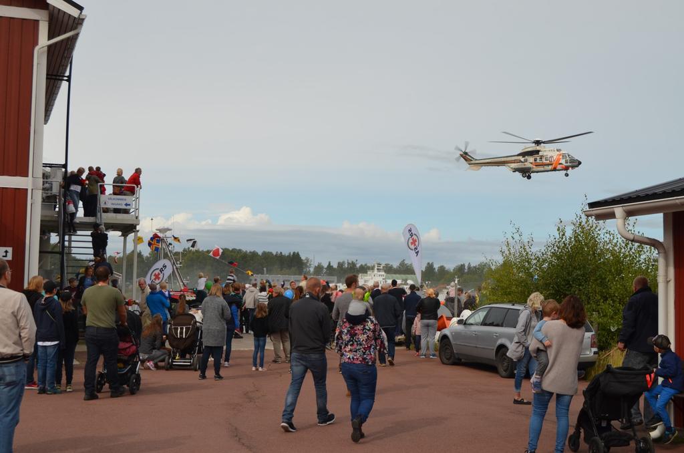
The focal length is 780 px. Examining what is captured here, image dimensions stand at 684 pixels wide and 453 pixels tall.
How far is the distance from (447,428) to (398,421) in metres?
0.82

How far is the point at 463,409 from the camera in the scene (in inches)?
475

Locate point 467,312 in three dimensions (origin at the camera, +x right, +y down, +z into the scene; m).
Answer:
(3.78, 2.59, 23.56)

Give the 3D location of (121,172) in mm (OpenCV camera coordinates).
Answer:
(-7389, -1800, 26141)

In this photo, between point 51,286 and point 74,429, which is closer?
point 74,429

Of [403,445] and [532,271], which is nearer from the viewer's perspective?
[403,445]

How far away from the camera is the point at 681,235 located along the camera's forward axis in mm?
10023

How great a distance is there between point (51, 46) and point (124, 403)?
10939 millimetres

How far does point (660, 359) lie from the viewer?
9703 mm

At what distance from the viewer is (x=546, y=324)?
27.6ft

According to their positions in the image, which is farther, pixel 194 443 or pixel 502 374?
pixel 502 374

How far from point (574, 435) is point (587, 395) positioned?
2.12 feet

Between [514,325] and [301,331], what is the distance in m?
7.83

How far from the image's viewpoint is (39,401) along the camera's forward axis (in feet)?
39.5

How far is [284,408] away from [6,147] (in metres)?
9.87

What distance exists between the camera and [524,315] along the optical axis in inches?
513

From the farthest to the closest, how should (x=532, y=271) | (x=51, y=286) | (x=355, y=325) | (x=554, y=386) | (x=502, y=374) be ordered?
1. (x=532, y=271)
2. (x=502, y=374)
3. (x=51, y=286)
4. (x=355, y=325)
5. (x=554, y=386)

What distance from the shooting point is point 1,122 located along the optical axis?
1692 centimetres

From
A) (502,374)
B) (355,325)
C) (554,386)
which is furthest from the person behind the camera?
(502,374)

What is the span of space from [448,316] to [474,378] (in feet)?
29.5

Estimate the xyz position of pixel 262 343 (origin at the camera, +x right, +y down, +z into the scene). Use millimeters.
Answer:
(-1763, 2574, 17250)

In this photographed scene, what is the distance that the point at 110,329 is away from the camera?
12.1 metres

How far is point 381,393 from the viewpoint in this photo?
547 inches
